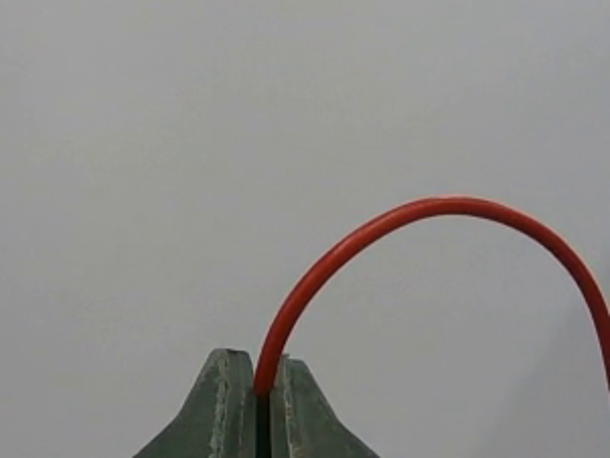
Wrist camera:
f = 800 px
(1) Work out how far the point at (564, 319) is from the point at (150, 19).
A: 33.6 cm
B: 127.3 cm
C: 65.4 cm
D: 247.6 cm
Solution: A
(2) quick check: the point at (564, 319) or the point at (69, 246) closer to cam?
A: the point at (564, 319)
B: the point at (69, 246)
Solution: B
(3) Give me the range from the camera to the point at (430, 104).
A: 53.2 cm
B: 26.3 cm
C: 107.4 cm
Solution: A
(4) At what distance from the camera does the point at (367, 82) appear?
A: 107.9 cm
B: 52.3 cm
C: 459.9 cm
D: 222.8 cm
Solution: B
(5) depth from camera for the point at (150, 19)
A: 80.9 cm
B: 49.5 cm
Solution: B
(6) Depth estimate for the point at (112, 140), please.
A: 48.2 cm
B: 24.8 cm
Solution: A
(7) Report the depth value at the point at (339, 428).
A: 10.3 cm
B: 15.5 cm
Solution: A
